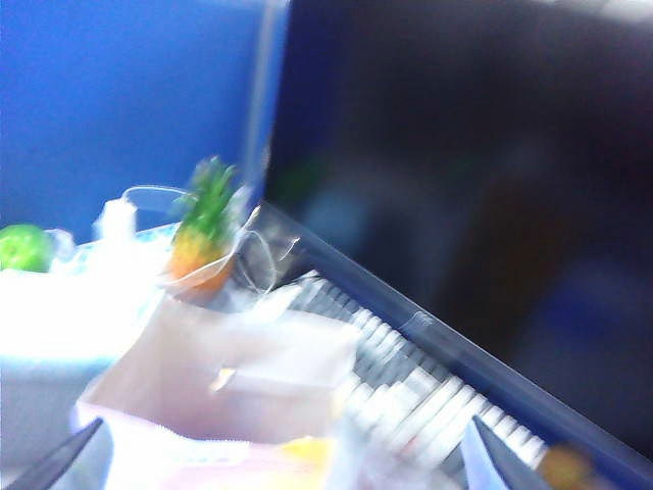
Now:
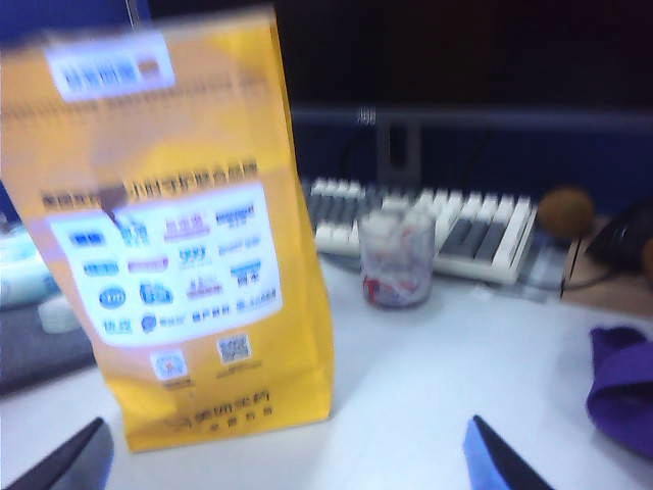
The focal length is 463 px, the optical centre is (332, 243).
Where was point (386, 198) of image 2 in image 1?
[417, 371]
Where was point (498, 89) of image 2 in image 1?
[549, 376]
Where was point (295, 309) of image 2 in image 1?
out of view
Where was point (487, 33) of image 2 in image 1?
[557, 331]
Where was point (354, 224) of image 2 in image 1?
[378, 392]
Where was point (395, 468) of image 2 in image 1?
out of view
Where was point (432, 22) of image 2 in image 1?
[511, 293]
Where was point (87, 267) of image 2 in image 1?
out of view
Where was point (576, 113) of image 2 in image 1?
[610, 438]
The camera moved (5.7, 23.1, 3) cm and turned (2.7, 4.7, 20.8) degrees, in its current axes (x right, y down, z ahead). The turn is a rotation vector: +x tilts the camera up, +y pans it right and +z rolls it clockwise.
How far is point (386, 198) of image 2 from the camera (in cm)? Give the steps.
Match in image 1: (417, 371)
Lens distortion: small
With the camera's turn undone = (417, 371) rotated by (-2.7, -4.7, -20.8) degrees = (423, 360)
Parallax in y = 360 − 198 = 162 px
Pixels from centre = 360 − 243 = 117 px
Depth = (focal length × move down − pixels from centre × move ahead) ÷ parallax = (463 × 23.1 − 117 × 3) ÷ 162 = (10695.3 − 351) ÷ 162 = 10344.3 ÷ 162 = 63.9 cm
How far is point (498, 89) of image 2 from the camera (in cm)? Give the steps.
Match in image 1: (549, 376)
Lens distortion: small
With the camera's turn undone = (549, 376) rotated by (-2.7, -4.7, -20.8) degrees = (542, 317)
Parallax in y = 317 − 89 = 228 px
Pixels from centre = 317 − 243 = 74 px
Depth = (focal length × move down − pixels from centre × move ahead) ÷ parallax = (463 × 23.1 − 74 × 3) ÷ 228 = (10695.3 − 222) ÷ 228 = 10473.3 ÷ 228 = 45.9 cm
